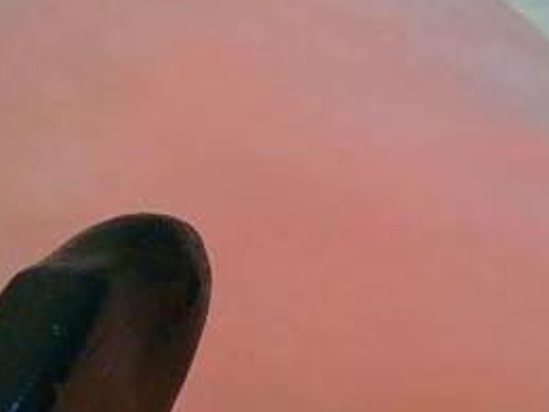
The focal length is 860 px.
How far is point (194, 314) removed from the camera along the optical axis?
10.3 cm

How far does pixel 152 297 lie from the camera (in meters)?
0.090

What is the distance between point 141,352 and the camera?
3.38 inches

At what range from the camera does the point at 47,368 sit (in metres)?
0.070
